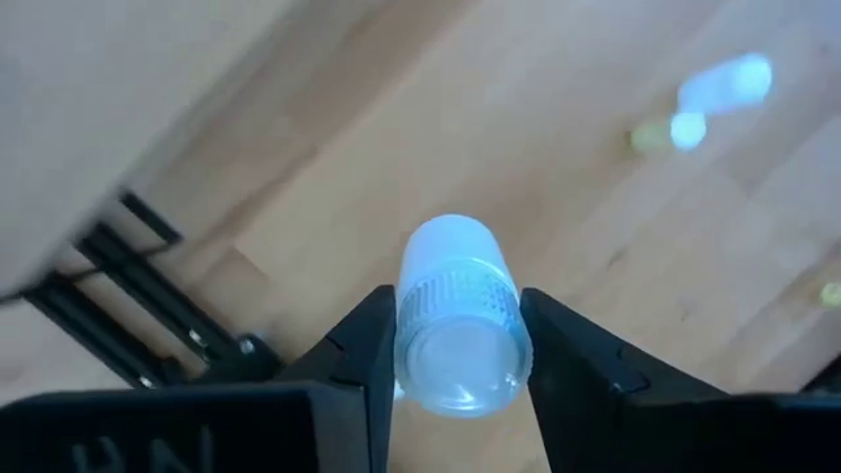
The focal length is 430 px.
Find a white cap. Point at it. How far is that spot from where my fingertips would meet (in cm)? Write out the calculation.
Where the fingertips would meet: at (463, 315), depth ~ 11.0 cm
White cap: at (687, 126), depth ~ 30.4 cm
Ahead = object depth - fingertip depth = 30.4 - 11.0 = 19.4 cm
Right of the fingertips ~ 18.0 cm
Down from the fingertips ~ -10.1 cm
Straight-line distance = sqrt(ahead**2 + right**2 + down**2) = sqrt(19.4**2 + 18.0**2 + (-10.1)**2) = 28.3 cm
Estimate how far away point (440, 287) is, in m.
0.10
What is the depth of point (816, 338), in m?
0.41
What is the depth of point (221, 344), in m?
0.34
